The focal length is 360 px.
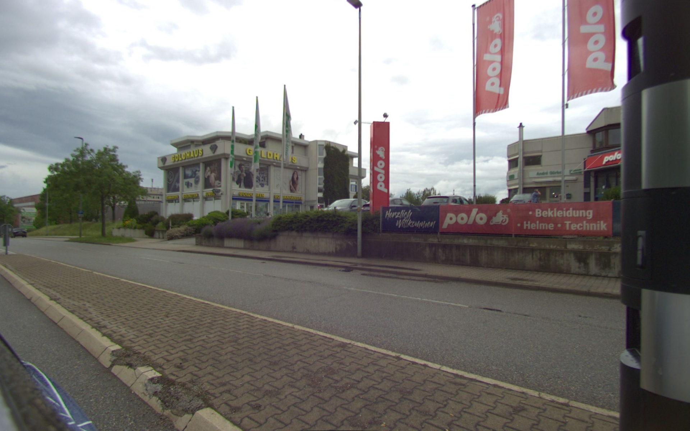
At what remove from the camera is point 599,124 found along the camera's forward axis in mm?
27839

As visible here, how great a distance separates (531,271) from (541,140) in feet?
85.7

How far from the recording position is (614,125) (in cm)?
2745

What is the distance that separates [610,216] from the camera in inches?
382

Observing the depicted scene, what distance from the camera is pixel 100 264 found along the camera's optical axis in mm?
13030

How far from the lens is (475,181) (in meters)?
12.9

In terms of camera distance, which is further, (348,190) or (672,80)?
(348,190)

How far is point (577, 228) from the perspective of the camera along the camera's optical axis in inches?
402

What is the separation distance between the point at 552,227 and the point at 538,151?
25292 millimetres

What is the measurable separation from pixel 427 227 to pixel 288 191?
37.1m

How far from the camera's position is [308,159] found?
50660mm

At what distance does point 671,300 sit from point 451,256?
5913 millimetres

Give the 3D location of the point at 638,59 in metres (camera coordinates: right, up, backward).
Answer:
(1.28, 0.64, -1.54)

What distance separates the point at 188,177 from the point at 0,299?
43035 millimetres

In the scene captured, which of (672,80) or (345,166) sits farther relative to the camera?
(345,166)

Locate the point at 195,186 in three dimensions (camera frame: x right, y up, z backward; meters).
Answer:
(-18.47, 3.39, -45.92)

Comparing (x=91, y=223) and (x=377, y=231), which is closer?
(x=377, y=231)

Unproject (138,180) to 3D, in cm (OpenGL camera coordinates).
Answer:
(-1940, 321, -3456)

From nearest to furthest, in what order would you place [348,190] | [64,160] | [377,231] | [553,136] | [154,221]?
[377,231], [553,136], [64,160], [154,221], [348,190]

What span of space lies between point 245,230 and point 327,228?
19.1 ft

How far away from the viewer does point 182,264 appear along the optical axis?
1325cm

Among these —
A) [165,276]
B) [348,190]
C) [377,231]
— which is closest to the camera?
[165,276]

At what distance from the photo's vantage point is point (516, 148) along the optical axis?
3354 centimetres
